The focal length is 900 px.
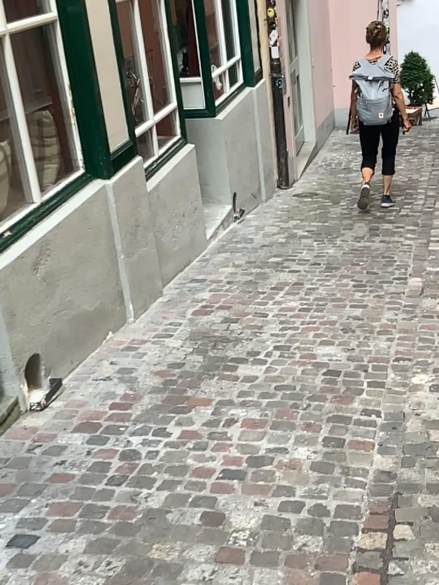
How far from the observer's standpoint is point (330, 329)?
456 cm

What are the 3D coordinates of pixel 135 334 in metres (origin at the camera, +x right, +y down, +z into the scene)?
(-0.42, 0.21, 4.61)

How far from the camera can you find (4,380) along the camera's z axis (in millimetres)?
3626

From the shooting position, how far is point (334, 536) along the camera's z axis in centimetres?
274

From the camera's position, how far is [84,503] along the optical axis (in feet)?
9.89

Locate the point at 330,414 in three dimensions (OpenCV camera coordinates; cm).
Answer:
(45, 49, 361)

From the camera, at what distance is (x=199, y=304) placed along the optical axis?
5.02 meters

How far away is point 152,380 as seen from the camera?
13.2 ft

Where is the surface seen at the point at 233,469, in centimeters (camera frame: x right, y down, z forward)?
(5, 63, 320)

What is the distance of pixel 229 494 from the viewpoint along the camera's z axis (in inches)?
119

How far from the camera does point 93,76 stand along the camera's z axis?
4596 millimetres

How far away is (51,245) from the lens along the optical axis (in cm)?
390
